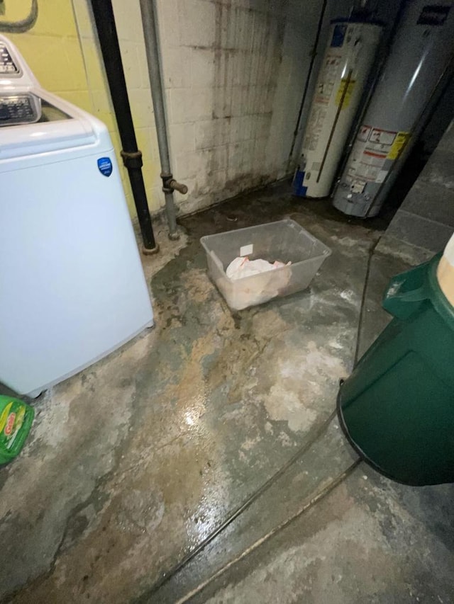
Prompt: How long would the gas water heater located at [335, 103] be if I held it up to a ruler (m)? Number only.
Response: 1.18

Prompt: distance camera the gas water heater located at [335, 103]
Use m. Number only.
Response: 2.03

